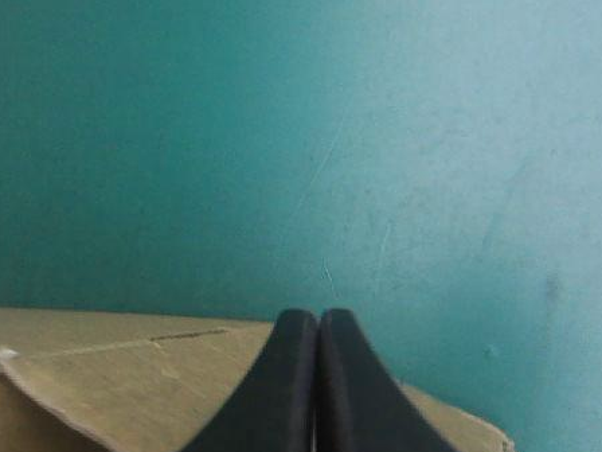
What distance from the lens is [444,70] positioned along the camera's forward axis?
12.00 inches

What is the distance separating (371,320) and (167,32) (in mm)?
180

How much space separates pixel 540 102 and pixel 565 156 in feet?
0.086

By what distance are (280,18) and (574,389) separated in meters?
0.217

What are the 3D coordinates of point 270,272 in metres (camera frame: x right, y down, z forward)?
(-0.014, 0.022, 0.316)

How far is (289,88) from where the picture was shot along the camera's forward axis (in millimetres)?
324

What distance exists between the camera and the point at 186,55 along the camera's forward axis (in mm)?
338

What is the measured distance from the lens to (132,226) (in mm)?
335

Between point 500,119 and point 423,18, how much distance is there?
61 mm

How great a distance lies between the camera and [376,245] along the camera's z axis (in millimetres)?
304

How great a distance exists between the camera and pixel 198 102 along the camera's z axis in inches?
13.14

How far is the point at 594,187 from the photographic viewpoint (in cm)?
28.3

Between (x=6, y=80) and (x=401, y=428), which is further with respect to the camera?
(x=6, y=80)

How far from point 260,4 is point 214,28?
0.027 meters

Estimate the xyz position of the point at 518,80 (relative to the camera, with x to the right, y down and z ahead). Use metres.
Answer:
(0.098, -0.066, 0.296)

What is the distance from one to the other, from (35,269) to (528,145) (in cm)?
24.8

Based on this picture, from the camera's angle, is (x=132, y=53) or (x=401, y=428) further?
(x=132, y=53)

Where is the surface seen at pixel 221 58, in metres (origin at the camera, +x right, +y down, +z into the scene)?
(-0.041, -0.085, 0.333)

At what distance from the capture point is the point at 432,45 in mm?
308

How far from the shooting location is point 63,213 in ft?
1.128
